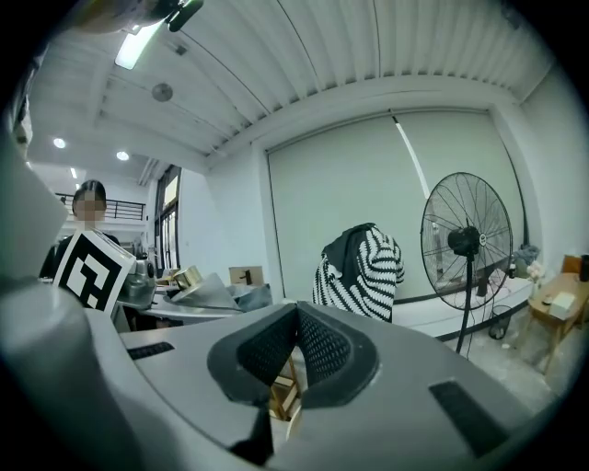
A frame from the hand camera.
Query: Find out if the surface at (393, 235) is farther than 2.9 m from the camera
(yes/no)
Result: no
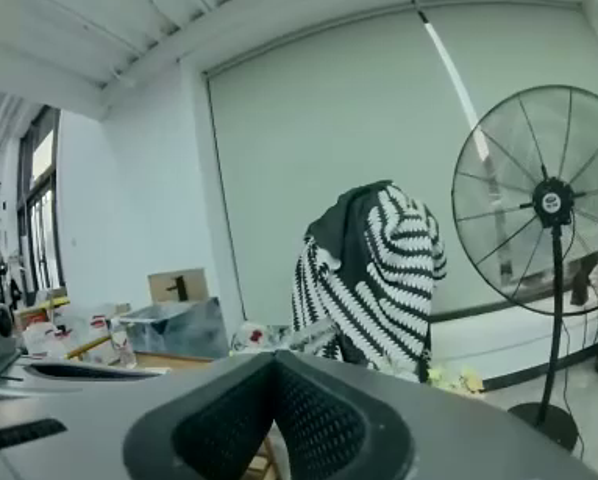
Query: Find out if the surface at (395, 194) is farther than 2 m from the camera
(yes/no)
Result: no
